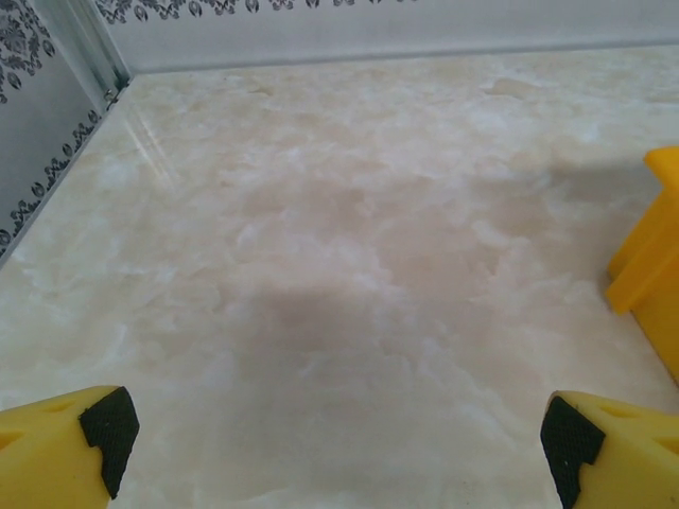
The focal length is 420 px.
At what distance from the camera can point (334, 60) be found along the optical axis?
0.41 m

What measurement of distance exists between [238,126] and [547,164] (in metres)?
0.25

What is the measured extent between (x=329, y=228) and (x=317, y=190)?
0.126 ft

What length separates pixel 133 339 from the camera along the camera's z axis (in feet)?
0.80

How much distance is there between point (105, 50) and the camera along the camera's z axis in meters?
0.45

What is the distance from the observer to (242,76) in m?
0.41

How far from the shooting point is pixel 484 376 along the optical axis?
0.677 feet

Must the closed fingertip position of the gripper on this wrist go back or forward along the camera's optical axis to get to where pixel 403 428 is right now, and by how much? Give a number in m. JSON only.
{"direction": "forward", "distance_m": 0.102}

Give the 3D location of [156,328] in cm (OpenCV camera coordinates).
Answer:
(-10.4, 4.2, 24.6)

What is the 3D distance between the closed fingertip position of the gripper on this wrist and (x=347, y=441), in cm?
11.5

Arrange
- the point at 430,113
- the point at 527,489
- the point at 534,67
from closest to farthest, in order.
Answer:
the point at 527,489 < the point at 430,113 < the point at 534,67

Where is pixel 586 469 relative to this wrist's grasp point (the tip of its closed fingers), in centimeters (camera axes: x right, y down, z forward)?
(4.8, 0.6, -1.5)

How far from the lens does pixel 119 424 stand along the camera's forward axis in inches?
3.50

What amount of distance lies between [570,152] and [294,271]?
21.2 centimetres

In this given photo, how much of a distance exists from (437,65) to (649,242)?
26.5 centimetres

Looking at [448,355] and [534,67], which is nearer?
[448,355]

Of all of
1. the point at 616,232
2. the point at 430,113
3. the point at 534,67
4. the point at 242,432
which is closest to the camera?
the point at 242,432

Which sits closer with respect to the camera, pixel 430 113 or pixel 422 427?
pixel 422 427

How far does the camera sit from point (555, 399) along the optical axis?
3.53 inches

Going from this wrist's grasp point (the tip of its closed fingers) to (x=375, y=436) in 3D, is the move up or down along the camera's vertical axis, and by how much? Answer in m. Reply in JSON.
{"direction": "down", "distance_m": 0.050}

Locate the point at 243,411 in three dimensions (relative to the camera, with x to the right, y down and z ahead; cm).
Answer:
(-4.5, 7.8, 21.0)

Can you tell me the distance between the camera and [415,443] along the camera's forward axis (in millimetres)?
192

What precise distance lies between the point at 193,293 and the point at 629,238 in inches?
9.53

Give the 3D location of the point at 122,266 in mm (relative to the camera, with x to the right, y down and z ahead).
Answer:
(-141, 6, 279)

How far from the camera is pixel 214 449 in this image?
0.659 ft

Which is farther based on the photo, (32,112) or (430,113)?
(32,112)

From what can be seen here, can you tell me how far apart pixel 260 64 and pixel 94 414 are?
1.386 ft
